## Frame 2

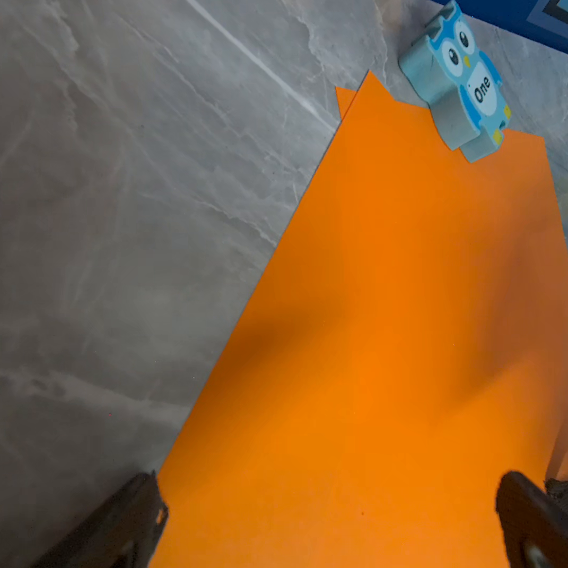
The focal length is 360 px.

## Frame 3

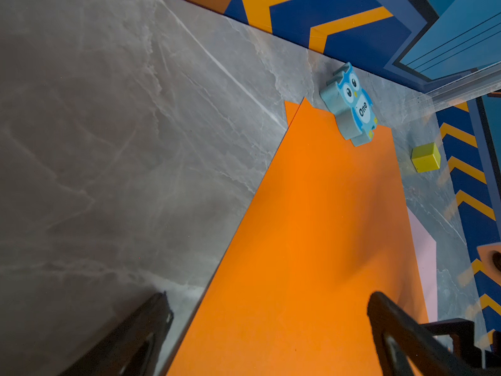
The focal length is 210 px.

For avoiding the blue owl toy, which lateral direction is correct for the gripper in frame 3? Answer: left
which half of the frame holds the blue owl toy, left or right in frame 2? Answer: right
